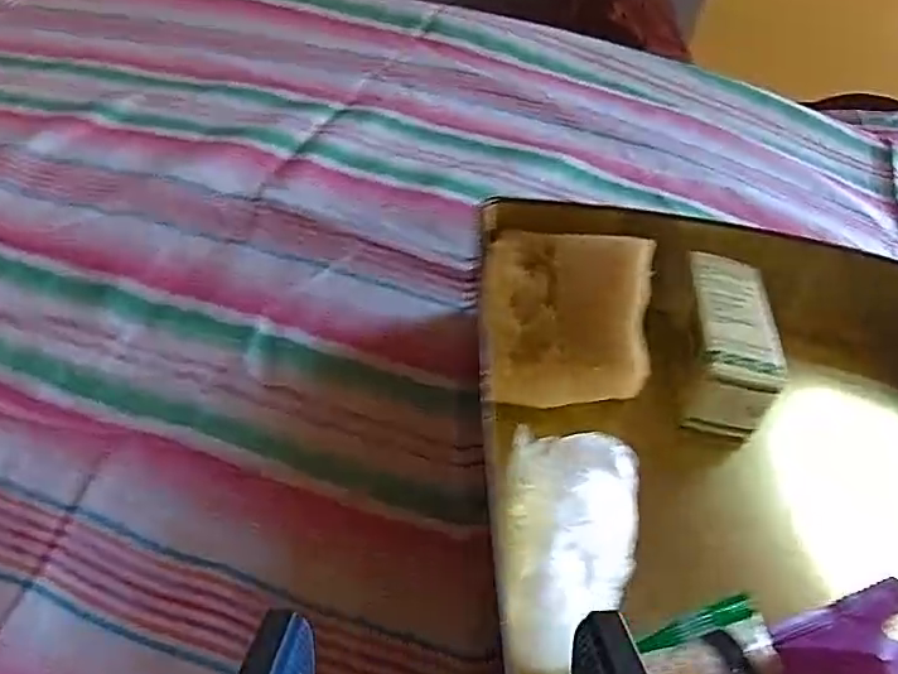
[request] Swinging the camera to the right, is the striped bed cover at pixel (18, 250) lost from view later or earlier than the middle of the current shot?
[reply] Earlier
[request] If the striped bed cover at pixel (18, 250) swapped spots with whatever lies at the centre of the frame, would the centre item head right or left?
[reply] Left
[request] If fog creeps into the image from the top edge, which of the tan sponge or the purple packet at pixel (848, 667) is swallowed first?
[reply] The tan sponge
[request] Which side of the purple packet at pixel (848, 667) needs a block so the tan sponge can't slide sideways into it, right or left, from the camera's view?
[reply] Left
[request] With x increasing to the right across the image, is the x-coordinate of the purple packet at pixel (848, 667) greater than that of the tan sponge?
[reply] Yes
